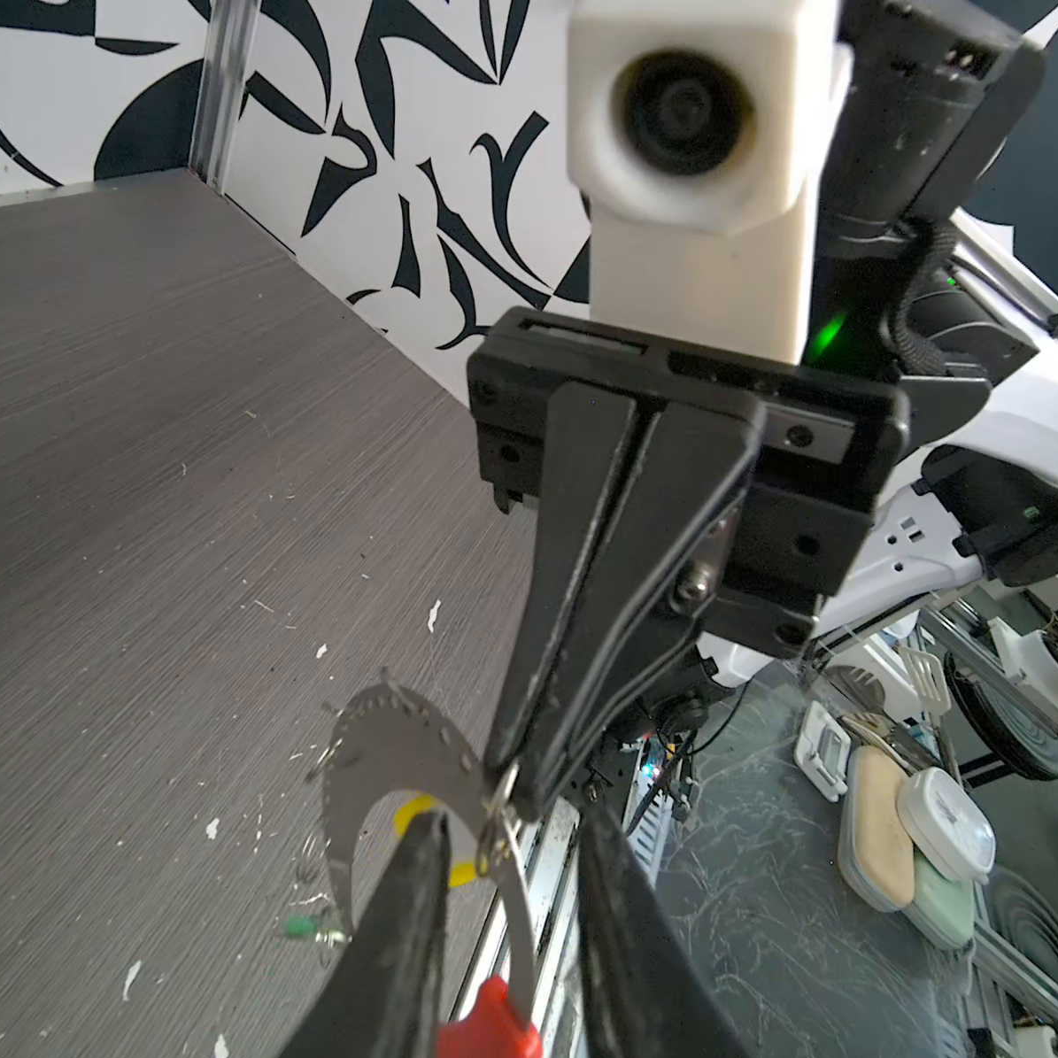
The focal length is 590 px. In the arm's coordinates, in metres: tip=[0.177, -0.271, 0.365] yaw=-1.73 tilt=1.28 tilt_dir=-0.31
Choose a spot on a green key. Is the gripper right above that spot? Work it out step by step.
Green key: at (299, 923)
Spot straight below the gripper: (191, 1052)
Gap right in the picture ≈ 0.043 m
Gap up in the picture ≈ 0.058 m
Picture right, in the arm's axes = (cos(yaw), sin(yaw)) = (cos(-1.73), sin(-1.73)) = (-0.159, -0.987)
Picture up, in the arm's axes = (-sin(yaw), cos(yaw)) = (0.987, -0.159)
Move = gap right · picture right + gap up · picture up = 0.043 · (-0.159, -0.987) + 0.058 · (0.987, -0.159) = (0.050, -0.052) m
Target = tip + move = (0.177, -0.271) + (0.050, -0.052) = (0.227, -0.323) m
Length of the move = √(0.050² + (-0.052)²) = 0.072 m
Lined up (within 0.02 m)? 0.072 ≥ 0.02, so no
